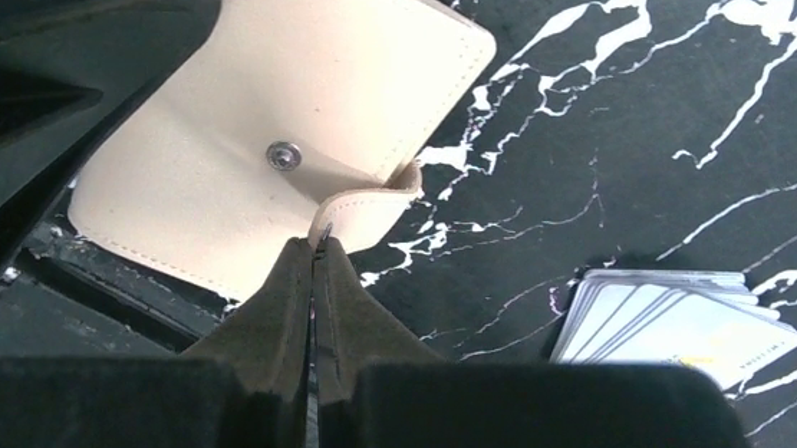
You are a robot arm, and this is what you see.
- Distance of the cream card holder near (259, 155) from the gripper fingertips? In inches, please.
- Approx. 1.2in
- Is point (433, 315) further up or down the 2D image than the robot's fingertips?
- Down
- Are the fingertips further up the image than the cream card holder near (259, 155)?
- No
